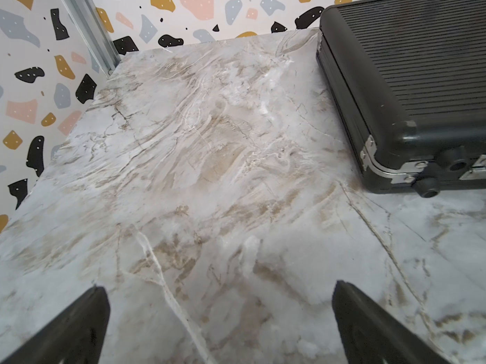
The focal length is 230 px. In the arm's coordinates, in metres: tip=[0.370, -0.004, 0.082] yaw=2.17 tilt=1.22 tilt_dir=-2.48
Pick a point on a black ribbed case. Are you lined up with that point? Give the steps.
Black ribbed case: at (451, 85)
Where the gripper would land if lowered vertically: (240, 330)
Offset right in the image ≈ 0.154 m
Offset up in the image ≈ 0.112 m
Image right, in the arm's axes = (cos(yaw), sin(yaw)) = (cos(2.17), sin(2.17)) = (-0.564, 0.826)
Image up, in the arm's axes = (-sin(yaw), cos(yaw)) = (-0.826, -0.564)
Move = offset right × image right + offset up × image up = 0.154 × (-0.564, 0.826) + 0.112 × (-0.826, -0.564) = (-0.179, 0.064) m
New position = tip + move = (0.370, -0.004) + (-0.179, 0.064) = (0.191, 0.060) m
Distance to move = √((-0.179)² + 0.064²) = 0.190 m
Lined up (within 0.02 m)? 0.190 ≥ 0.02, so no
